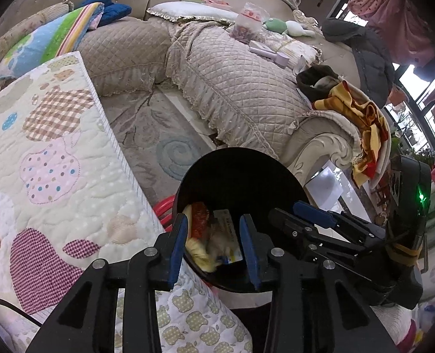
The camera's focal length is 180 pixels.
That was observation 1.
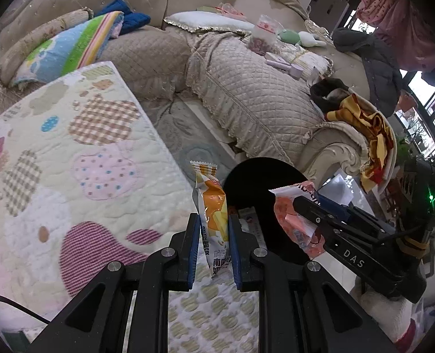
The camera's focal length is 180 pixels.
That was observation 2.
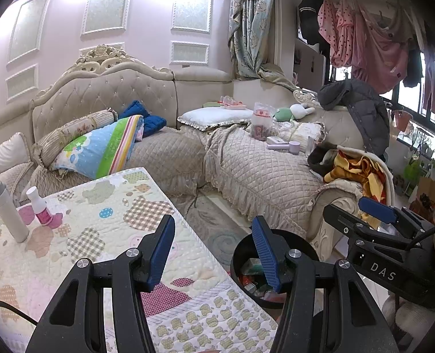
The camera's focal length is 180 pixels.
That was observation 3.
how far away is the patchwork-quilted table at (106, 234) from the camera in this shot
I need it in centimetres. 33.2 cm
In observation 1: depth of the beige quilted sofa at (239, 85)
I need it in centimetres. 62.8 cm
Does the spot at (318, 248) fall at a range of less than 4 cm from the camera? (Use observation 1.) No
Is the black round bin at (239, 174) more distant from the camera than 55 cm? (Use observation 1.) No
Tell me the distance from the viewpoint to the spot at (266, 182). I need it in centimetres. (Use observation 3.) 86.7 cm
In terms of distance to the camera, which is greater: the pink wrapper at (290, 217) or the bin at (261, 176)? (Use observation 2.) The bin
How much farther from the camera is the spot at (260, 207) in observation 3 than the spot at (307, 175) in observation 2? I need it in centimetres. 26.3 cm
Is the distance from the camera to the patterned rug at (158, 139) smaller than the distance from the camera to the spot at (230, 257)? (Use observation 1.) No
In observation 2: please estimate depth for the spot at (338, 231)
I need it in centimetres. 11.5 cm
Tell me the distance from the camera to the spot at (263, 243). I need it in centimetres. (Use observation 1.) 8.8 cm
